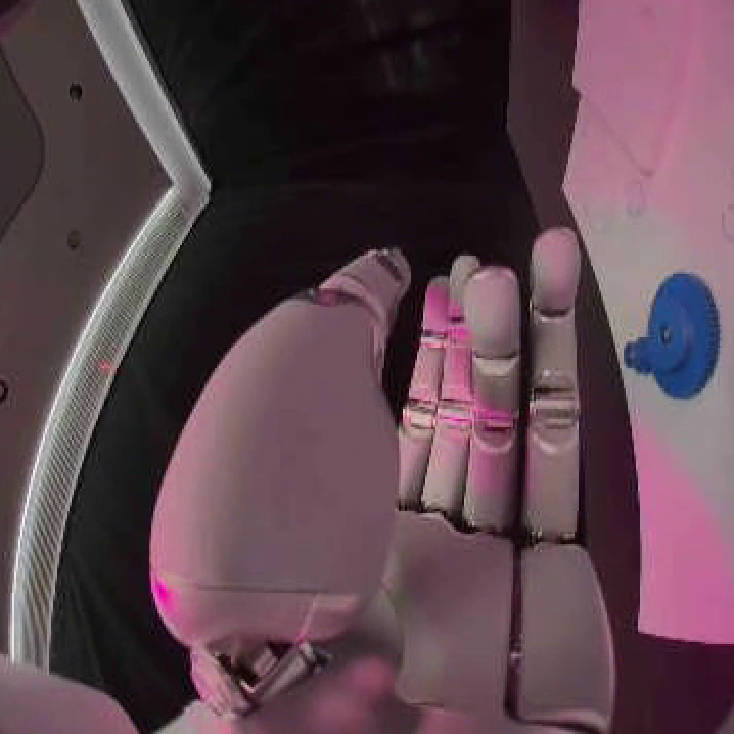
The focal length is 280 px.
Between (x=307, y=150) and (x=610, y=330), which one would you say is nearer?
(x=610, y=330)

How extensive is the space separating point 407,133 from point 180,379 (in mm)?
1187

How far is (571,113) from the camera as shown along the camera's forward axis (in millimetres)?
210

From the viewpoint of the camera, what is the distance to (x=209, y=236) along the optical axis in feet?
4.018

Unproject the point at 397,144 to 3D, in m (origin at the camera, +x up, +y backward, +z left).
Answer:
(0.691, -0.927, -0.120)

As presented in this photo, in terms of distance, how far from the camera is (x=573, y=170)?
0.759 feet

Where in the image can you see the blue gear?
(683,334)

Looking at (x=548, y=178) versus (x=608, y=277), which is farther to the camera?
(x=548, y=178)

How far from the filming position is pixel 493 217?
783 mm

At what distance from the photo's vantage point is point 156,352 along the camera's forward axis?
1063 millimetres

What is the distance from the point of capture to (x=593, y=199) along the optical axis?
19.6 cm

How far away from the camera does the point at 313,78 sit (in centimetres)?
81.5

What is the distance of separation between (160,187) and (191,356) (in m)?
0.923

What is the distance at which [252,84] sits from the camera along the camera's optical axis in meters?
0.872

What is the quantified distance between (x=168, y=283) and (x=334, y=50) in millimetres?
1203

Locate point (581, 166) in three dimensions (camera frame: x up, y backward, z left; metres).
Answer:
(0.170, -0.212, -0.234)

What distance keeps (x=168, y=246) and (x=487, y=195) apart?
1.592m
